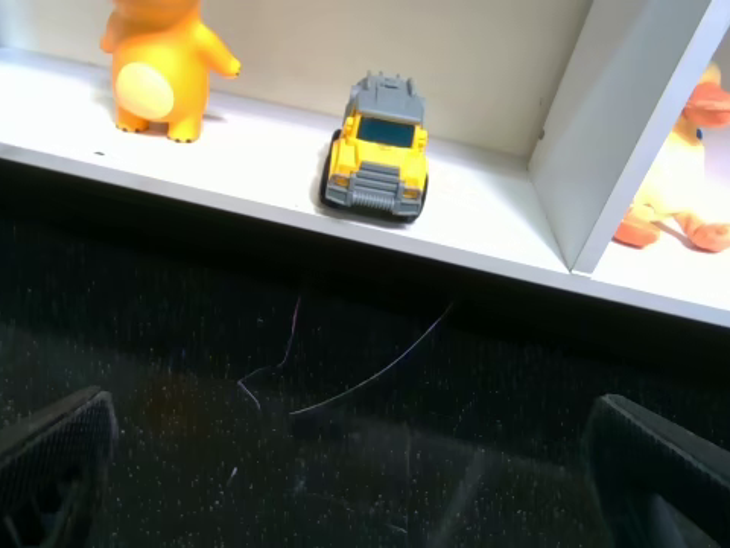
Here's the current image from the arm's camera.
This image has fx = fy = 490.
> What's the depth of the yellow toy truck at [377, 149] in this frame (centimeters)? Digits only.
28.0
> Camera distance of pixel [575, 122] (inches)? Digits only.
13.7
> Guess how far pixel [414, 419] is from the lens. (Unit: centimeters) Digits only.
31.1
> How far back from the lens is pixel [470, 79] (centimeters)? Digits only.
42.1
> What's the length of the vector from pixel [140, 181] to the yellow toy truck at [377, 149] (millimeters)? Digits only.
150
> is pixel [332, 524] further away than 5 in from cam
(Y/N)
Y
